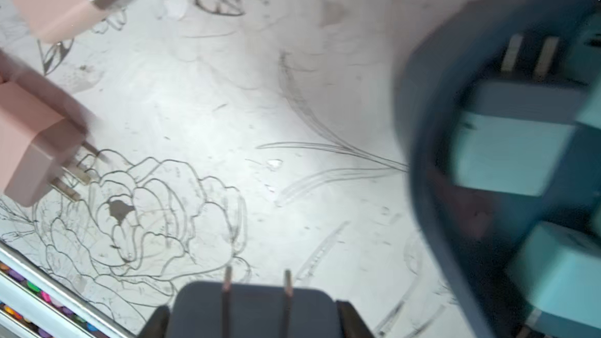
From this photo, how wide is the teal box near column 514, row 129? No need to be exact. 4 centimetres
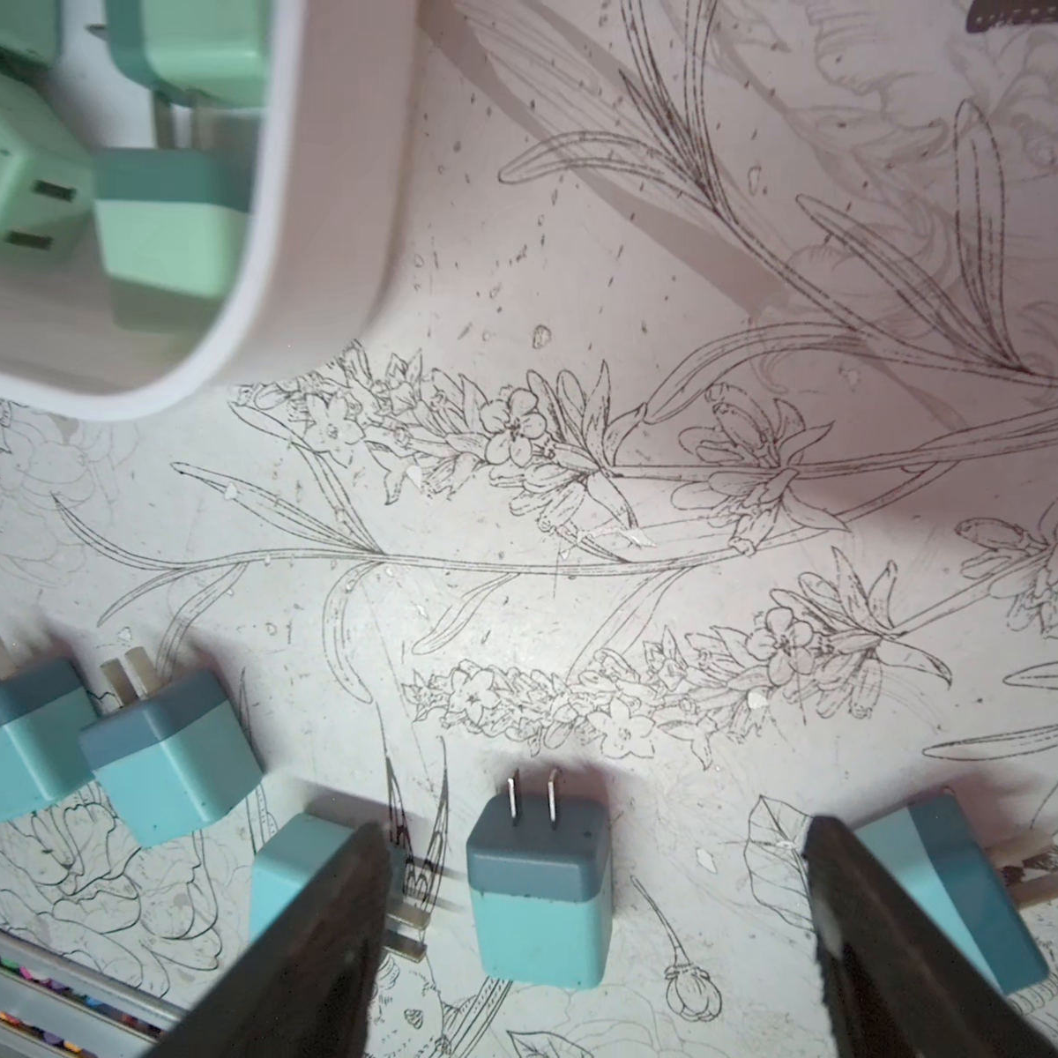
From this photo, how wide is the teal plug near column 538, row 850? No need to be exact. 4 centimetres
